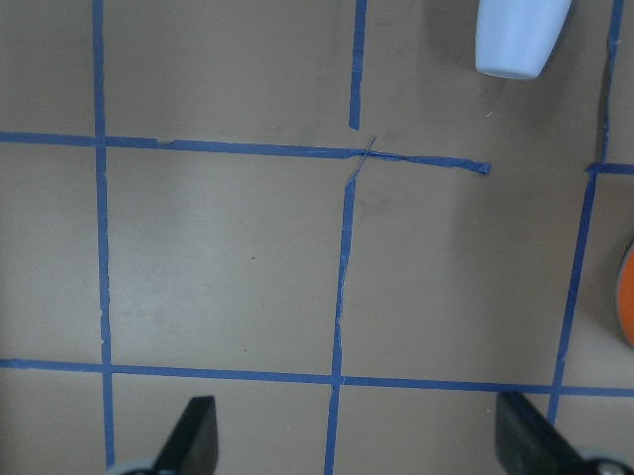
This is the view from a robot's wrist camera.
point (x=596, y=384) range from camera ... 49.0 centimetres
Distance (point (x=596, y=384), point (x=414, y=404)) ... 19.6 centimetres
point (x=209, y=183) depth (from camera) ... 45.1 centimetres
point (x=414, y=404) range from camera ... 49.4 centimetres
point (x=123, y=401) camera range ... 49.3 centimetres
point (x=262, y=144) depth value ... 44.4 centimetres
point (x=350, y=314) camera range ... 47.5 centimetres
